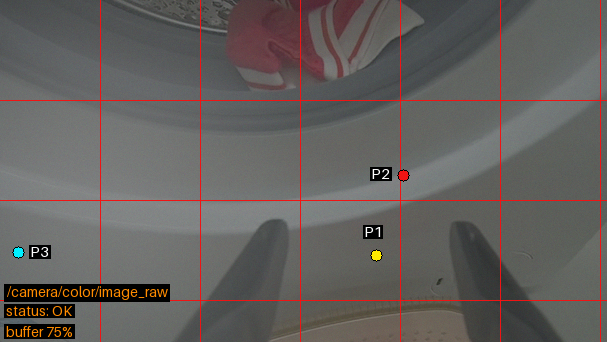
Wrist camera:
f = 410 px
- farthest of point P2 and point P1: Point P1.
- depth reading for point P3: 287 mm.
